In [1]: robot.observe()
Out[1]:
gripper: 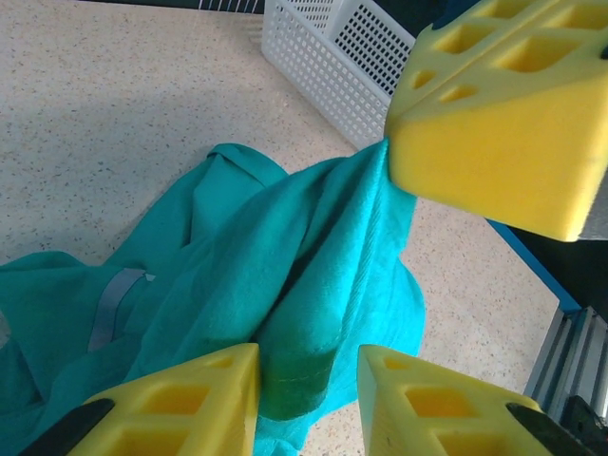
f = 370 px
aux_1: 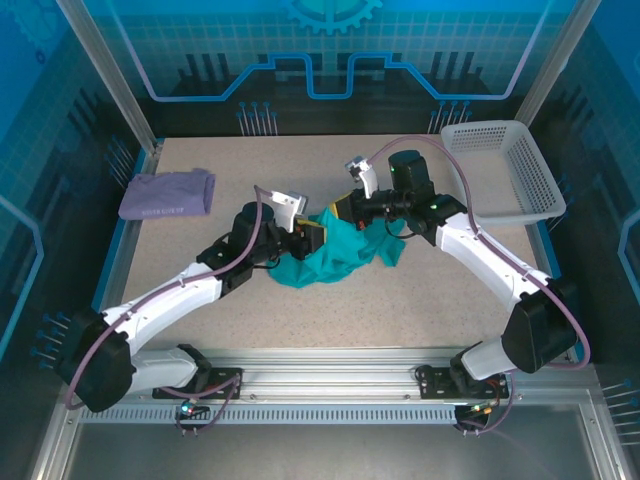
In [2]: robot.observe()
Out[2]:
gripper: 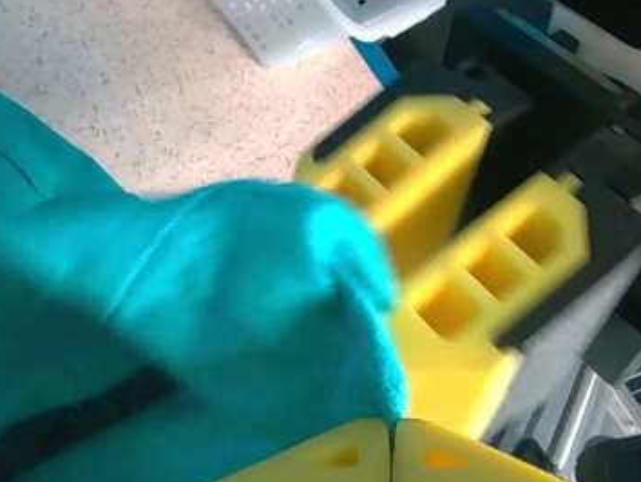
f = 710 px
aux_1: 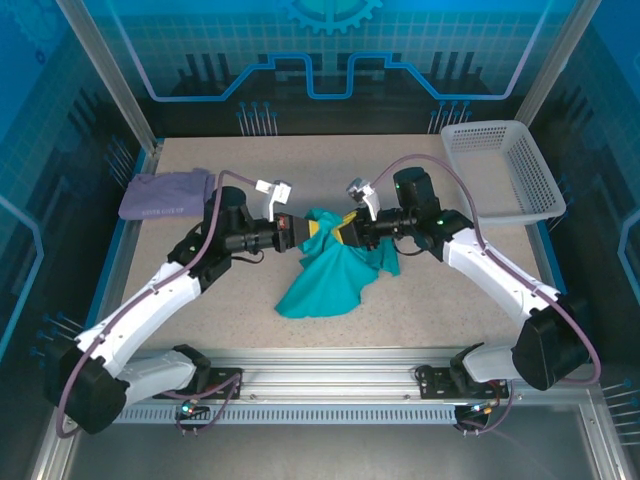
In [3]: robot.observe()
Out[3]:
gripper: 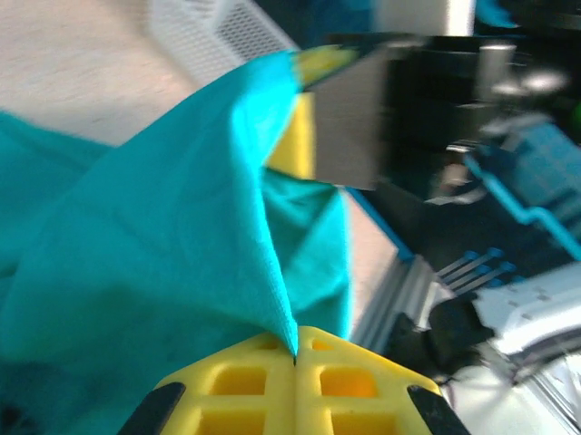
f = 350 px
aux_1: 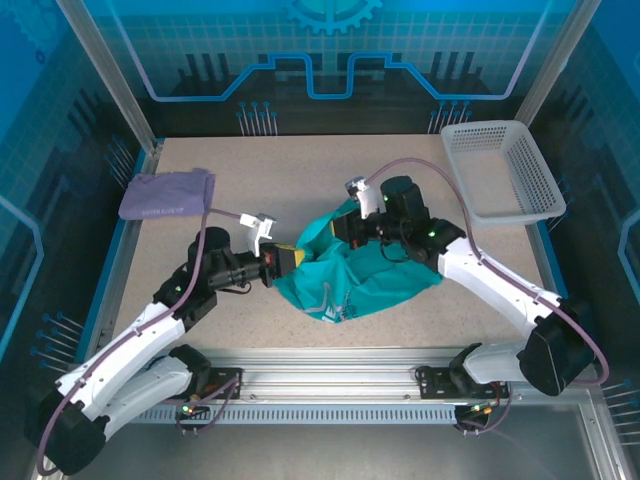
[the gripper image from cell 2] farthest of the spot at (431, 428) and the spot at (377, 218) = spot at (377, 218)
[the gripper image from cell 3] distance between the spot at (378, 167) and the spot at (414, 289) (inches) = 22.2
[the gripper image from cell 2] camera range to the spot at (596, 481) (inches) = 17.7
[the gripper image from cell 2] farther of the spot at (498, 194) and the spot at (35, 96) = spot at (35, 96)
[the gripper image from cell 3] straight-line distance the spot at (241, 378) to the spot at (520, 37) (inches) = 8.3
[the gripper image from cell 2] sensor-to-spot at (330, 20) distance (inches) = 20.1
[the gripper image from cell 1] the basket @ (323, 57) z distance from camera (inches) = 19.3
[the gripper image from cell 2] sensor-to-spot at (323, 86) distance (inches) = 25.2
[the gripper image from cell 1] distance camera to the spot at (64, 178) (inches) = 12.5
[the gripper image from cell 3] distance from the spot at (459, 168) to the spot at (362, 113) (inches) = 2.0
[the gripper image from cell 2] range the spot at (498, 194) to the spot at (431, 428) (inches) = 3.9
